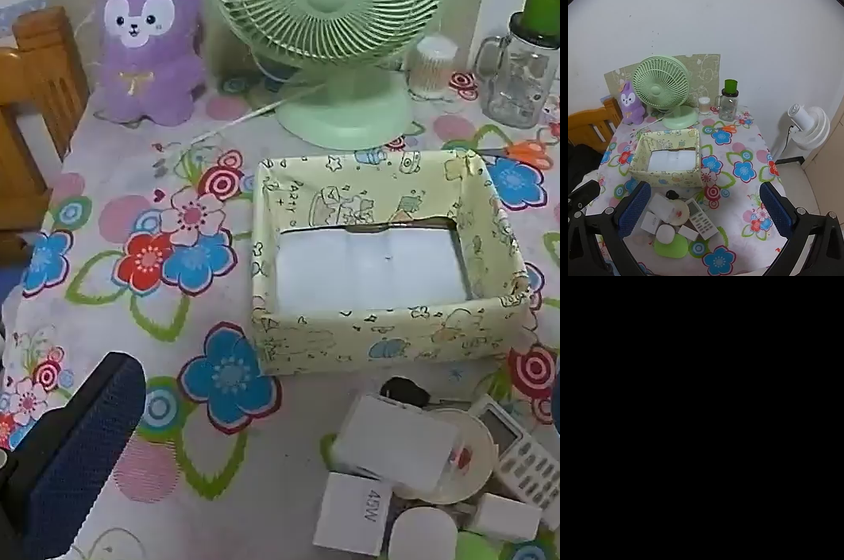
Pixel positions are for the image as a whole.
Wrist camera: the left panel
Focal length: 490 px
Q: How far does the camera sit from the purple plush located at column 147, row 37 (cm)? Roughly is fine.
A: approximately 50 centimetres
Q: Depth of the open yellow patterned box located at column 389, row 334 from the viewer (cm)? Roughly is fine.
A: approximately 33 centimetres
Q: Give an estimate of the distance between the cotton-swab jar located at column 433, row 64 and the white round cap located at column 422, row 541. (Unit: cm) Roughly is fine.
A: approximately 53 centimetres
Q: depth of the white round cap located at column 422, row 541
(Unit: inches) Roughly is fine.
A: approximately 11 inches
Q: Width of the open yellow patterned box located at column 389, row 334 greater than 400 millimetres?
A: no
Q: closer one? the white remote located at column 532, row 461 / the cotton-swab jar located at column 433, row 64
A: the white remote
